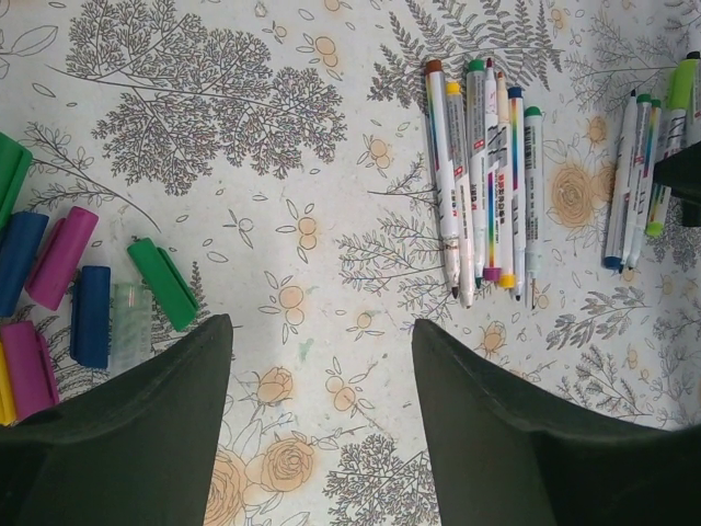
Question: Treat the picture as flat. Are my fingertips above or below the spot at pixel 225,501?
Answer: Above

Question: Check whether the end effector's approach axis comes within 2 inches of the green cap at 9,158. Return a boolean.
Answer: False

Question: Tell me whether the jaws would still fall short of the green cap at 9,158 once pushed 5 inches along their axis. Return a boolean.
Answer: False

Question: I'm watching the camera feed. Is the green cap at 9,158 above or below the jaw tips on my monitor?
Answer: Above

